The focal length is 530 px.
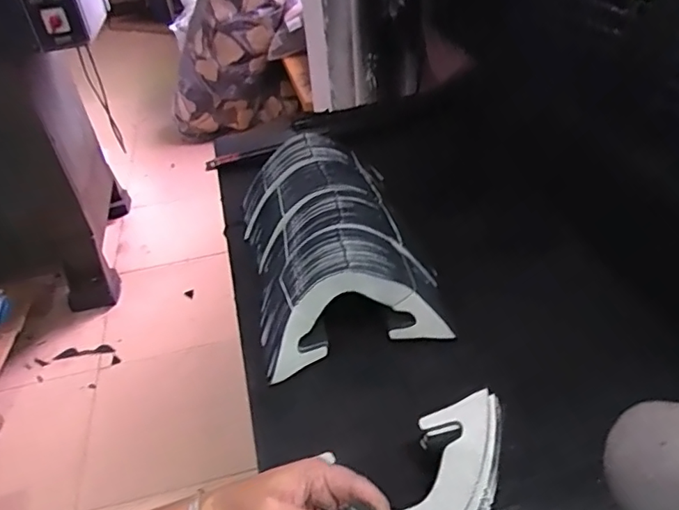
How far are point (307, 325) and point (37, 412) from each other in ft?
4.857

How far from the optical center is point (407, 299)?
2.259ft

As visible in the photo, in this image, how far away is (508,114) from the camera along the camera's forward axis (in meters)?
1.372

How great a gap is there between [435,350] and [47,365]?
5.140 feet

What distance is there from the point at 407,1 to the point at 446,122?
1.070 ft

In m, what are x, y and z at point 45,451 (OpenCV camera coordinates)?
(-0.983, 0.657, 1.759)

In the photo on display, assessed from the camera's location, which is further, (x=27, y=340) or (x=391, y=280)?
(x=27, y=340)

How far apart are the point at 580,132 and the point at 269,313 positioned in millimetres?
526

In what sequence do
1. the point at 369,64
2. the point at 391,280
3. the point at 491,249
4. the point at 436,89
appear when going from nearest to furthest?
the point at 391,280
the point at 491,249
the point at 436,89
the point at 369,64

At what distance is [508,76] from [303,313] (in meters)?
0.934

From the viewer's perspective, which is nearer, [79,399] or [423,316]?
[423,316]

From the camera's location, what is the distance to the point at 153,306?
198.1 centimetres

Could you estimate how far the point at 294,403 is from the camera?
69.1 centimetres

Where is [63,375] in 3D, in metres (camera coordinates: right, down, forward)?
(-0.919, 0.401, 1.760)

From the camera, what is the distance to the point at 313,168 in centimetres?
88.8

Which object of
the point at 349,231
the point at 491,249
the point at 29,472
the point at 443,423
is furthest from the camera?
the point at 29,472

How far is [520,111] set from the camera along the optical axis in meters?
1.364

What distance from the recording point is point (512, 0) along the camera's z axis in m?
1.185

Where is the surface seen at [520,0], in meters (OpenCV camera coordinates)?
(0.397, -0.556, 1.187)

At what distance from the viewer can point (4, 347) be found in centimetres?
173.3

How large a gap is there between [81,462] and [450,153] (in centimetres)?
155.6

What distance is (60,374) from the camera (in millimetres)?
1761

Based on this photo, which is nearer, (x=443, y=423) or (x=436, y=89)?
(x=443, y=423)
